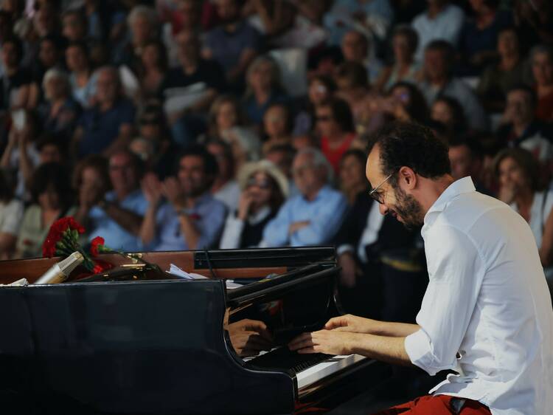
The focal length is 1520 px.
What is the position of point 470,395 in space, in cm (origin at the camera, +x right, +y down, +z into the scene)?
(54, 52, 421)

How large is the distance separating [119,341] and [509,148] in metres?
6.91

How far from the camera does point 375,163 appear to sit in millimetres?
4566

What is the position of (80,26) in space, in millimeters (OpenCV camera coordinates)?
(-1950, -1796, 15125)

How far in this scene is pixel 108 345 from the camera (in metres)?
4.53

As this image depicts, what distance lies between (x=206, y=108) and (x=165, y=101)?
59 cm

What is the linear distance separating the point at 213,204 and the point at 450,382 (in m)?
8.89

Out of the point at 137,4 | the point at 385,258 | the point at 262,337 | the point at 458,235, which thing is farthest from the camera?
the point at 137,4

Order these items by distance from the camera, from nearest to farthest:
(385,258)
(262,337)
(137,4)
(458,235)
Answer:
(458,235) < (262,337) < (385,258) < (137,4)

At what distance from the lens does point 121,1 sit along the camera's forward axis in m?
14.7

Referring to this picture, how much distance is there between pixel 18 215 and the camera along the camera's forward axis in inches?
572

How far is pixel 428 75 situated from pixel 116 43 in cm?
406

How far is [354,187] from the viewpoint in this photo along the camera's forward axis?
473 inches

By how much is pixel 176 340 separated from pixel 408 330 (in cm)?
86

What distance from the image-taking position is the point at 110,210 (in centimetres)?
1384

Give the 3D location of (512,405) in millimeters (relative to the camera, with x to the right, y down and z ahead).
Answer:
(639, 537, 4133)

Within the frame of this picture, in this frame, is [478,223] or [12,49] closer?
[478,223]

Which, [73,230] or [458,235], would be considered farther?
[73,230]

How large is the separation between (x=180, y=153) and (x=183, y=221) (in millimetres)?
703

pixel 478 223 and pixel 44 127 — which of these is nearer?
pixel 478 223

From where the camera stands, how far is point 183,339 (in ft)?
14.6

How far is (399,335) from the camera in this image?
16.2ft

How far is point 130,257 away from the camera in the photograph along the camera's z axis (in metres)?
5.96
